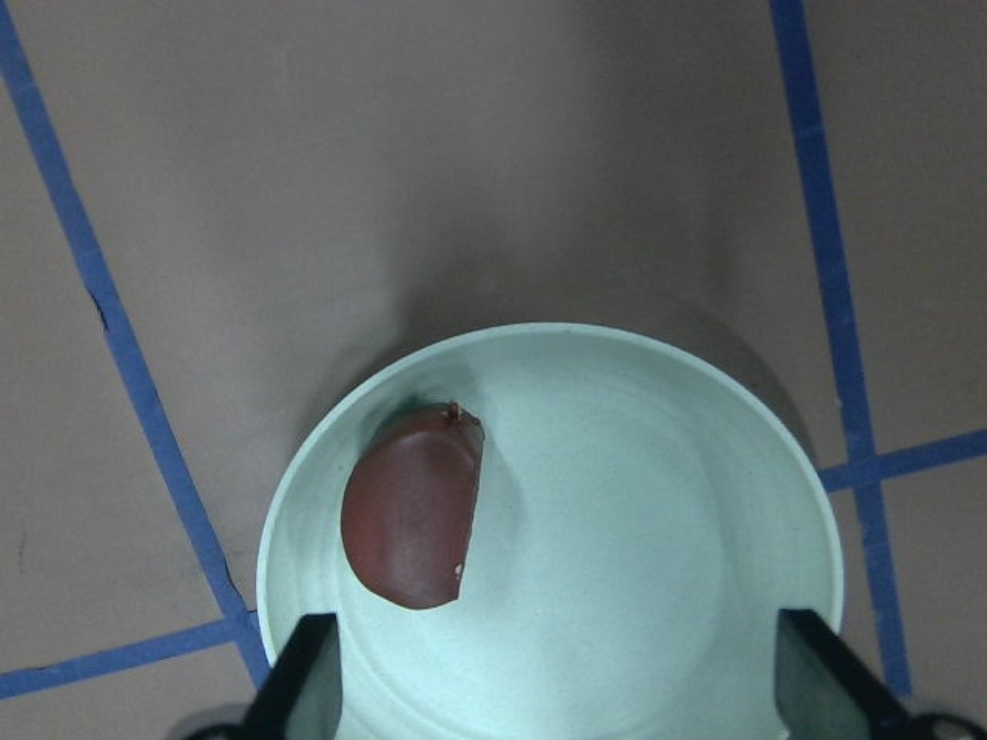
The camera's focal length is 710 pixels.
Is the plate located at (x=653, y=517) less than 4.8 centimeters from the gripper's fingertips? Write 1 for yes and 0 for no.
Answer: 0
